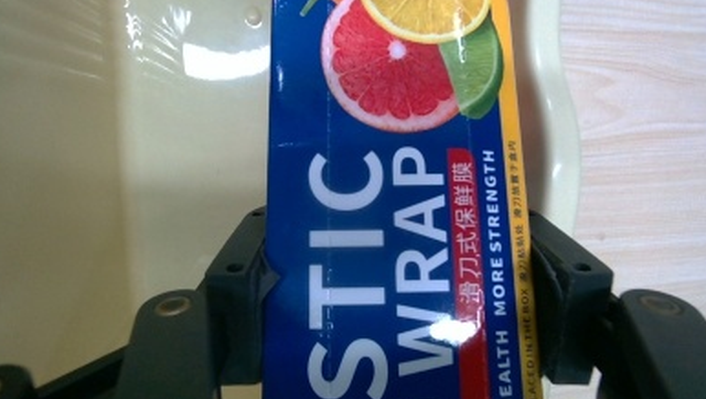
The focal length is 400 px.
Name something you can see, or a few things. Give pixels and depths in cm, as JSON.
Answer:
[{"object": "blue plastic wrap box", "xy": [392, 215], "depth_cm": 7.9}]

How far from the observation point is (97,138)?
7.33 inches

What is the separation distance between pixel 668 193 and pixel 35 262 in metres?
0.38

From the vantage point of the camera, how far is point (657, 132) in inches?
11.07

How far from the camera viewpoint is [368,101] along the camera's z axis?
83mm

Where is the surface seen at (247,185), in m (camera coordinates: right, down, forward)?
(-0.061, -0.008, 0.229)

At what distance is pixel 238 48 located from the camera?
0.22m

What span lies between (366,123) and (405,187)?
0.01m

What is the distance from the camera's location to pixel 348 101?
0.08 meters

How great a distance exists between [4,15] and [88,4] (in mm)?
59

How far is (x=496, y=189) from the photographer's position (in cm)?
8.1

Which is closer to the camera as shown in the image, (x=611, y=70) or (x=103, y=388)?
(x=103, y=388)

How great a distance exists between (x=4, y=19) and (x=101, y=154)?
7.3 centimetres

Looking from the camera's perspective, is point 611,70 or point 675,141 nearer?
point 611,70

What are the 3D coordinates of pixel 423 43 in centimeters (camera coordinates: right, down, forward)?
(1.5, -3.3, 8.5)

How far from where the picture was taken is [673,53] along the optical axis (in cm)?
27.1

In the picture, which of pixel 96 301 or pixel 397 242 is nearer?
pixel 397 242

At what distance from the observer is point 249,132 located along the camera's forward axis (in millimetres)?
224
